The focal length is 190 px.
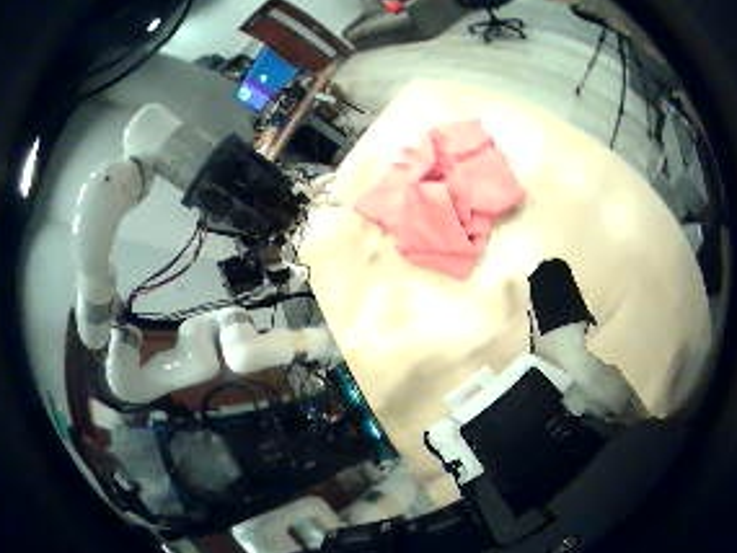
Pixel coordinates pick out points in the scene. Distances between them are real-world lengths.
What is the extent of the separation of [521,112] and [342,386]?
2.812 ft

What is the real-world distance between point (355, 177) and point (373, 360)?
52.2cm

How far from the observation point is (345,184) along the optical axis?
23.05 inches

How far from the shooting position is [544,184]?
0.244 m

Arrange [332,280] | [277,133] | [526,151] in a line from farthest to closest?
[277,133] → [332,280] → [526,151]

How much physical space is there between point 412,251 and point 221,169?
0.331 meters

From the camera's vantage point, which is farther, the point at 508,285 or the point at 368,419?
the point at 368,419

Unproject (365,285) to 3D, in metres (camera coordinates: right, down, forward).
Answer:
(-0.006, 0.023, 0.480)

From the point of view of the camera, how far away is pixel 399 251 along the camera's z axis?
0.378 metres

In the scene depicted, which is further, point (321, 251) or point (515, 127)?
point (321, 251)

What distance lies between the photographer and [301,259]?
0.688 m

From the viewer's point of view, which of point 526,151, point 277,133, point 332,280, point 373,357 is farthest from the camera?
point 277,133

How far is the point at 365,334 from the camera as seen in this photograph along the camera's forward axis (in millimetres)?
463

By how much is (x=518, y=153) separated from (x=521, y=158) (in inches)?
0.53

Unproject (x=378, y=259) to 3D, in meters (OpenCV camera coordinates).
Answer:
(0.025, -0.040, 0.464)

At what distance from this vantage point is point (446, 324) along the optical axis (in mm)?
347

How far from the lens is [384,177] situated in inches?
18.80

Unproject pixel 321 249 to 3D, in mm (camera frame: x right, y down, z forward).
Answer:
(-150, -86, 613)

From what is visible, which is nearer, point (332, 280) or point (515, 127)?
point (515, 127)

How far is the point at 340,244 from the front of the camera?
0.561 m

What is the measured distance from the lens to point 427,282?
1.244 ft

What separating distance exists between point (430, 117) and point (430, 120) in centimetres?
1.0

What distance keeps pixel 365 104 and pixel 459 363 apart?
8.654 feet
